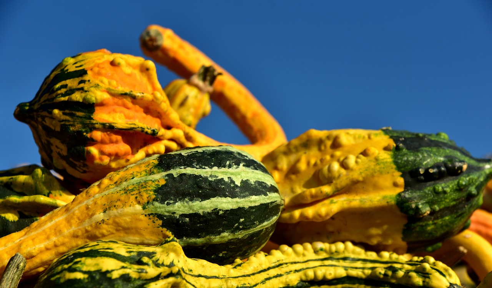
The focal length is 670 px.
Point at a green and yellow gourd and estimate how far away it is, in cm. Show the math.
Location: (122, 118)
Opposite edges: (14, 114), (279, 126)
Apparent size = √((279 - 14)² + (126 - 114)²) = 265 px
Real size ≈ 16.5 cm
Depth = focal length · real size / apparent size = 670 · 16.5 / 265 = 41.7 cm
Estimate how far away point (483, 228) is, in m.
0.523
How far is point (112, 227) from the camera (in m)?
0.362
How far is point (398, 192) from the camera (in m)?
0.420
